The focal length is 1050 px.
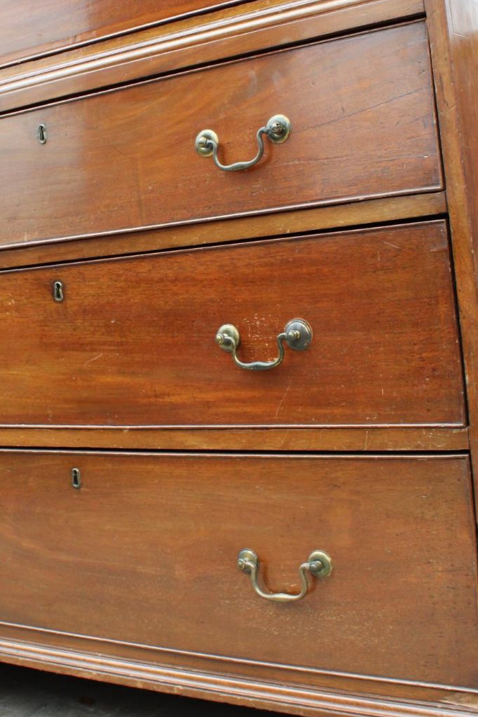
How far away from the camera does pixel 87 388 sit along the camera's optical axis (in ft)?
4.68

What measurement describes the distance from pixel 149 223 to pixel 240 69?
0.23 m

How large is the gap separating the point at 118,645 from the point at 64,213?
594 millimetres

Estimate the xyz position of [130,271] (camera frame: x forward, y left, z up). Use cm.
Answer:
(136, 14, 11)

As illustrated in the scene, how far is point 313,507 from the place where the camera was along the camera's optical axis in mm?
1258

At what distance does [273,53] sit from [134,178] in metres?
0.25

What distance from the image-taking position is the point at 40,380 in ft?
4.82

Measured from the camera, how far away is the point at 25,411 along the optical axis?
1495mm

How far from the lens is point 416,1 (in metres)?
1.11

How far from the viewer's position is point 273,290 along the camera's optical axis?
1.25 m

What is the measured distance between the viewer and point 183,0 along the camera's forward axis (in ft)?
4.30

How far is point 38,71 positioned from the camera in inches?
56.5

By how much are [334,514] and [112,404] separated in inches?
13.4

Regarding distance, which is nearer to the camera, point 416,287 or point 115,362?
point 416,287

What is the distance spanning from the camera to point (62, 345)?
56.7 inches

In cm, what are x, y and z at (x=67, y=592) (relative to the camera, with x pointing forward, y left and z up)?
(150, 24, -33)

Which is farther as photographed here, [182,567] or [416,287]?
[182,567]

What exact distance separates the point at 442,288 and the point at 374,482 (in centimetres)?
24

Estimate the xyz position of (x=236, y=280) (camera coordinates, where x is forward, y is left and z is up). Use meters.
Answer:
(1.27, 0.00, 0.09)

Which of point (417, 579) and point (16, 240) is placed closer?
point (417, 579)

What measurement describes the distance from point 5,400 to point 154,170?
1.40 ft
